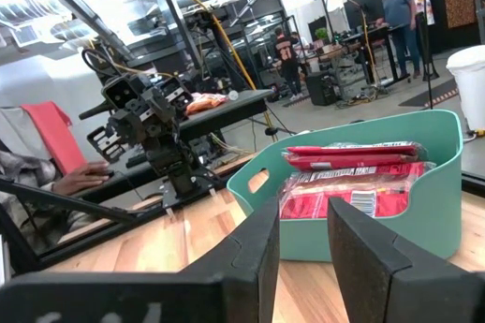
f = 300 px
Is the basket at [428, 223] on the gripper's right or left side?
right

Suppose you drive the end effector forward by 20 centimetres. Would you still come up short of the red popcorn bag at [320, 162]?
yes

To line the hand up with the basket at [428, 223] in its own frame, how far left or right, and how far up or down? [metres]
right by 0.132 metres, then down by 0.104 metres

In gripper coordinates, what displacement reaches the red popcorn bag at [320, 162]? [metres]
right by 0.044 metres, then down by 0.090 metres, then forward by 0.268 metres

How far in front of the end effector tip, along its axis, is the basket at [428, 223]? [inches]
approx. 5.9 inches

